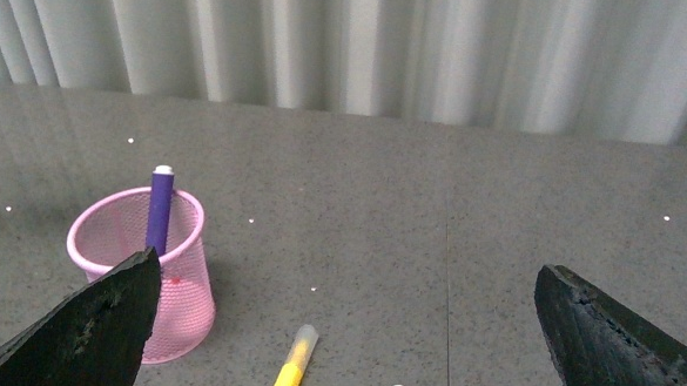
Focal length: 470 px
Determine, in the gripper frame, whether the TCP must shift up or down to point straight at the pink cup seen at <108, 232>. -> down
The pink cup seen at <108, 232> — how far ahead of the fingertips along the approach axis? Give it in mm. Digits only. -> 195
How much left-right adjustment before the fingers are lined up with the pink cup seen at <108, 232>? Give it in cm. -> left 15.7
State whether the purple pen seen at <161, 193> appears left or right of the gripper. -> left
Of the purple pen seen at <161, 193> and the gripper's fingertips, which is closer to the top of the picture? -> the purple pen seen at <161, 193>
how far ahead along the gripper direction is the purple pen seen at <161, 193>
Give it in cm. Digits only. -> 19.7
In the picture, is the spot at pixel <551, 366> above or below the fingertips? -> below
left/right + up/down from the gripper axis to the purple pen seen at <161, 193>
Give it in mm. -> left 113, down 108
